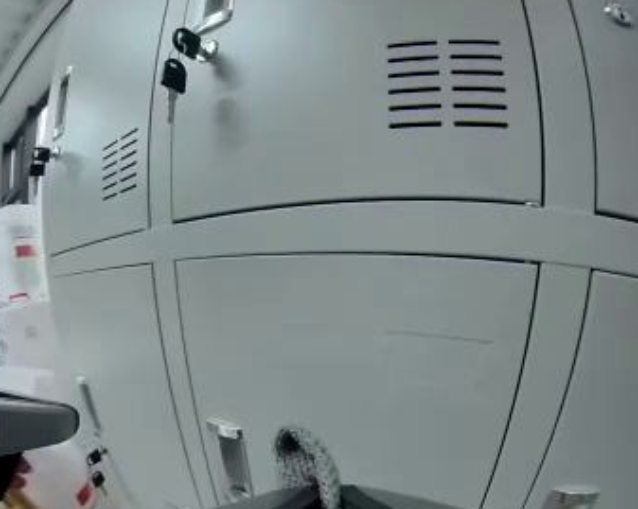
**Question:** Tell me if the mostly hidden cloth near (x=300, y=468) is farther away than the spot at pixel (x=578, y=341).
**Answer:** no

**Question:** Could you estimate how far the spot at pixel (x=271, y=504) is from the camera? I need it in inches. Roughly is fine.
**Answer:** 3 inches

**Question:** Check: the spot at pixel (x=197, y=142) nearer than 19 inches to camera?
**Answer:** yes

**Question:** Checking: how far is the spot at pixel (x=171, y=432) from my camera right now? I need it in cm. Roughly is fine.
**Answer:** 25 centimetres

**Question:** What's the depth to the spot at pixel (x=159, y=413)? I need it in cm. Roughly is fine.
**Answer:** 26 centimetres

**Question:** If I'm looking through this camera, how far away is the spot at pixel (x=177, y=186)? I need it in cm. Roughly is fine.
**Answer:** 23 centimetres

